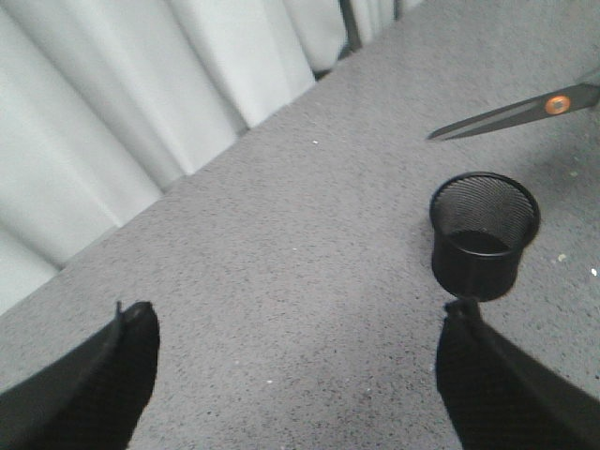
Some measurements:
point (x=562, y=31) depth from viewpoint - 66.1 centimeters
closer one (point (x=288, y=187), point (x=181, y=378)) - point (x=181, y=378)
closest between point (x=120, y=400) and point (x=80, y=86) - point (x=120, y=400)
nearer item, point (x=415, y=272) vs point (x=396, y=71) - point (x=415, y=272)
